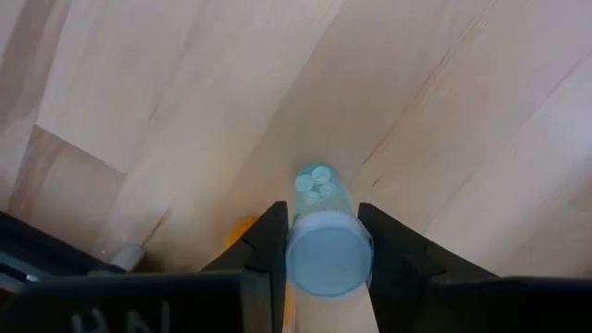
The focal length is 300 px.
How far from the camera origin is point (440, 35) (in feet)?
0.395

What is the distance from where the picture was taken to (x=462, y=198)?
0.478 ft

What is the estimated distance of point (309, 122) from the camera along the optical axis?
0.136 meters

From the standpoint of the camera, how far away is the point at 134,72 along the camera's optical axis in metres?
0.131

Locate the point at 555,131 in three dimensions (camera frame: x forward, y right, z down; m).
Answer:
(0.132, 0.115, -0.017)

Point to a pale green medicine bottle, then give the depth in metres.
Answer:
(321,221), 0.084 metres

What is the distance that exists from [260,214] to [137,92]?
0.265 ft

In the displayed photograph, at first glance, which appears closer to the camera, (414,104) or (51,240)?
(414,104)

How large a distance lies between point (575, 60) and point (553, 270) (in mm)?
108

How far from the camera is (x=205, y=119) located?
5.40 inches

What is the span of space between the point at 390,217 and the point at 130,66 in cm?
12.4

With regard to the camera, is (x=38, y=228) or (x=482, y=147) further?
(x=38, y=228)

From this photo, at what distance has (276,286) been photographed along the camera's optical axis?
7.6 cm

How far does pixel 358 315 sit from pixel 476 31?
6.16 inches

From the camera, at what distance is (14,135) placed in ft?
0.472

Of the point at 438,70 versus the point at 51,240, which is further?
the point at 51,240

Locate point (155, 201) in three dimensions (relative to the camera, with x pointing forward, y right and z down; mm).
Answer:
(153, -73, 16)

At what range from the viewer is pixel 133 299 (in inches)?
1.37
